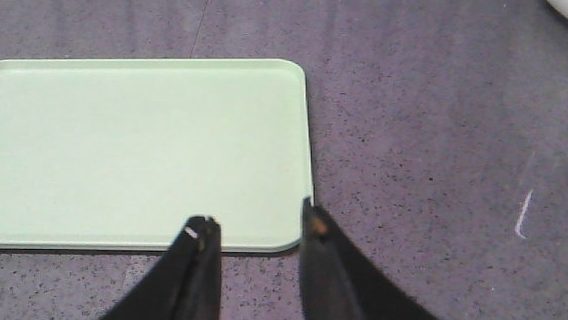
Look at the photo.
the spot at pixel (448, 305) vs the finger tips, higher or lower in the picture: Lower.
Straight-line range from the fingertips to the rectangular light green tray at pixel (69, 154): 0.37 m.
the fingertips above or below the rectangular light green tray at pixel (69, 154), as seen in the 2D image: Below.
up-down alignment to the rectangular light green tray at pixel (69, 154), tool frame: 0.12 m down.
